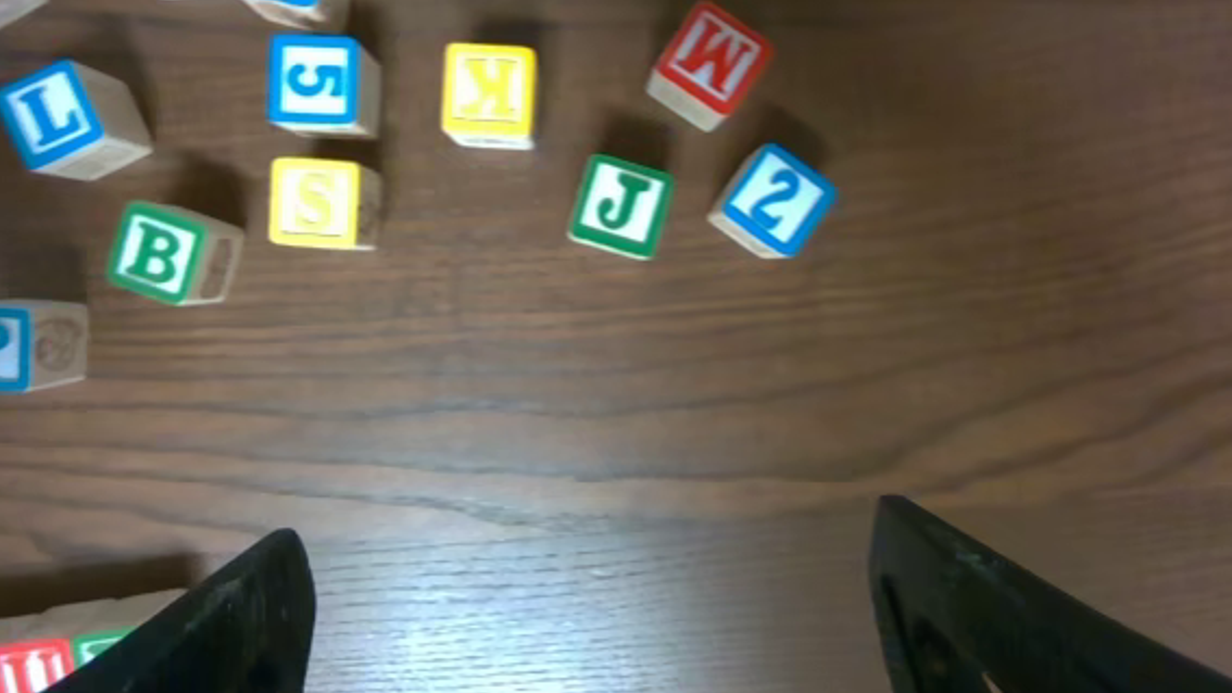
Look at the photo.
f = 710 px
> Suppose the yellow-faced cube seen at (489, 70) is pushed on its right side, camera view. Does it slide toward the K-sided block seen at (778, 196)?
no
> Were this image turned on its side clockwise, would the yellow-faced cube seen at (489, 70) be shown below or above the K-sided block seen at (778, 196)?
above
> If each object's y is its pixel distance from the top edge of the image, which is farther from zero, the yellow-faced cube seen at (489, 70) or the K-sided block seen at (778, 196)?
the K-sided block
